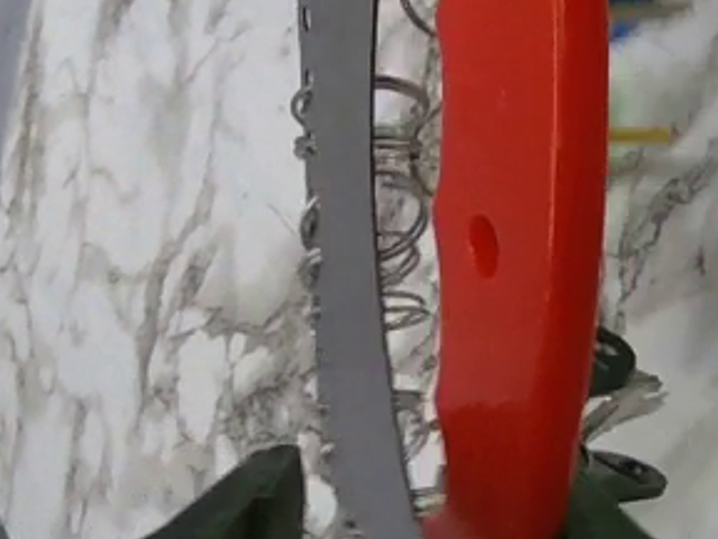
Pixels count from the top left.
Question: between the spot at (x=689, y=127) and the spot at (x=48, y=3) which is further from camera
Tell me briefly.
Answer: Farther: the spot at (x=48, y=3)

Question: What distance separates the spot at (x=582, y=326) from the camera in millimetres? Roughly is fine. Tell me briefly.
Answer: Looks like 91mm.

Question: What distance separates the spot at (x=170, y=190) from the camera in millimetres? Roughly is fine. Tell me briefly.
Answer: Its depth is about 475mm.

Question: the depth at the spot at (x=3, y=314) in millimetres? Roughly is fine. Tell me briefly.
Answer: Somewhere near 648mm.

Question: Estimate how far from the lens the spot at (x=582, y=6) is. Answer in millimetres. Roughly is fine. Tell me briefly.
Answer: Its depth is about 84mm.

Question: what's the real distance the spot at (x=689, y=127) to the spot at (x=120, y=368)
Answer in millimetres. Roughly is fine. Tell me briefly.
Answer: Roughly 353mm.

